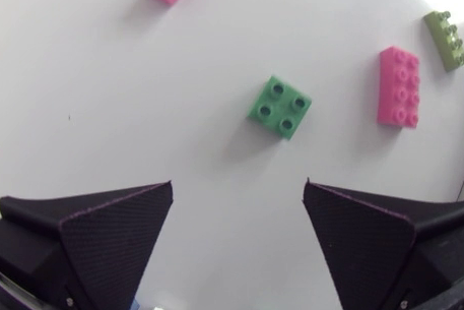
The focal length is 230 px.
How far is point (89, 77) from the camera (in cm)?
16.0
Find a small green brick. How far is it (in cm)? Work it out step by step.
Position in the image: (281, 107)
Edges: (259, 95), (301, 120)
Size in pixels = sqrt((301 - 259)^2 + (120 - 95)^2) = 49 px
Actual size: about 3.1 cm
Depth = focal length * actual size / size in pixels = 230 * 3.1 / 49 = 14.6 cm
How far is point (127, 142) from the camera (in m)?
0.162
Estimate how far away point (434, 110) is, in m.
0.163
